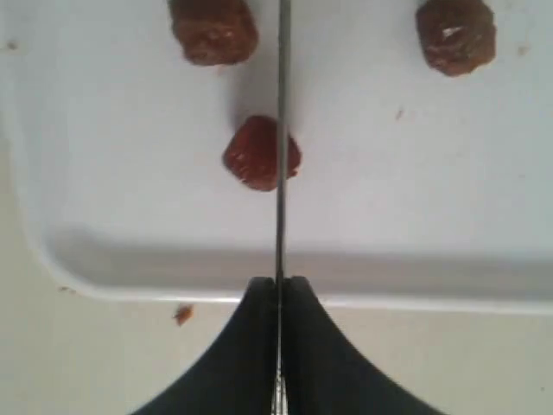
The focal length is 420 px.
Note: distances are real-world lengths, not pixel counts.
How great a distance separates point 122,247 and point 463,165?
0.140 metres

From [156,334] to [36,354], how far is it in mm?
55

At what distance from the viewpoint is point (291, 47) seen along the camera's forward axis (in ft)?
0.496

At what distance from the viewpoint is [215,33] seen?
0.425 ft

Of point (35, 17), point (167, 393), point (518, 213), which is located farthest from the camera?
point (518, 213)

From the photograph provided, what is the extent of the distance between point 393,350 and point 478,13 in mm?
138

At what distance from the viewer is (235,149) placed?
14.4 centimetres

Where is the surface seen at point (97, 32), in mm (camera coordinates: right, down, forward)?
(-62, -55, 150)

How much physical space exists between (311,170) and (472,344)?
0.350ft

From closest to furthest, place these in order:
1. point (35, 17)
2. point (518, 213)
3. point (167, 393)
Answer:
point (167, 393) → point (35, 17) → point (518, 213)

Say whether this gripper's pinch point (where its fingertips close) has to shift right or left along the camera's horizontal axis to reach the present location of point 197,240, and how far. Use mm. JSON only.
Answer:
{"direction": "left", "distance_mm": 33}

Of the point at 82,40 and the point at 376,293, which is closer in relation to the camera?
the point at 82,40

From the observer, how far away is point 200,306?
184 mm

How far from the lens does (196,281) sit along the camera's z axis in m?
0.175

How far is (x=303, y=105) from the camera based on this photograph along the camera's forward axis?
0.157m

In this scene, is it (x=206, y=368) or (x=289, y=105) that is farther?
(x=289, y=105)

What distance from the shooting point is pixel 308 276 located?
0.176 meters

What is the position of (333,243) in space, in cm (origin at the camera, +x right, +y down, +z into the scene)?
(2.4, 2.2, 17.5)

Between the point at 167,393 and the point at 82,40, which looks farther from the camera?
the point at 82,40

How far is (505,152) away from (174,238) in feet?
0.439

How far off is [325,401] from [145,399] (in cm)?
16.4

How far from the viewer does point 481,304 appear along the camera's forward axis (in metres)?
0.174

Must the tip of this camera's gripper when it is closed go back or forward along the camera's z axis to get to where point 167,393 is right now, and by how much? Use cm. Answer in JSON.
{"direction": "back", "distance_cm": 5.4}

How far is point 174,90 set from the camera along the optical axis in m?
0.156

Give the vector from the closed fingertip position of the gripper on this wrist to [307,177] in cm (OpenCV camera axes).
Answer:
(1.1, -3.9, 4.6)

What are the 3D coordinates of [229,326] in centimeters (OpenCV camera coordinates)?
(-1.0, 2.8, 8.9)

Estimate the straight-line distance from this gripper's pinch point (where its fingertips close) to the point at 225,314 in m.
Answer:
0.072
